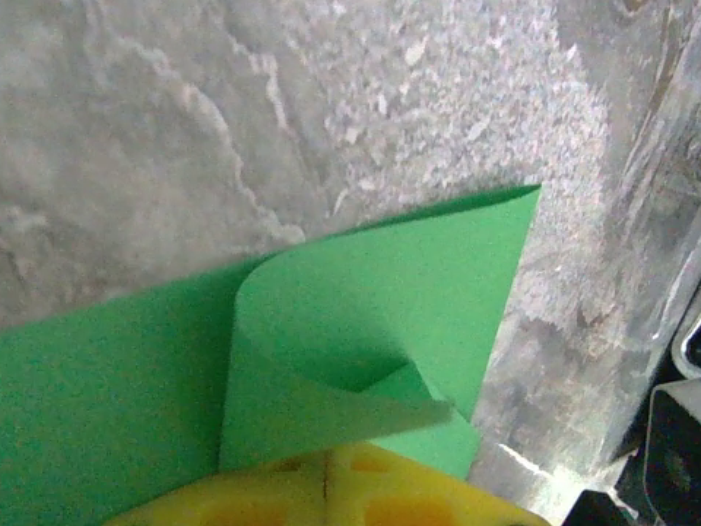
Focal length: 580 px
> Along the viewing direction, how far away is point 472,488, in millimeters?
74 millimeters.
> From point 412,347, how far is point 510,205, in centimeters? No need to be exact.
It's about 3 centimeters.
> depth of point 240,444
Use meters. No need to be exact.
It's about 0.07 meters away.
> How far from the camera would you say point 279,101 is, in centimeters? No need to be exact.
6 centimeters, roughly.
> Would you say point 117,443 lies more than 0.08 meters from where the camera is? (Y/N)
N
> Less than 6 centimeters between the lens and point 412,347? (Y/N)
N
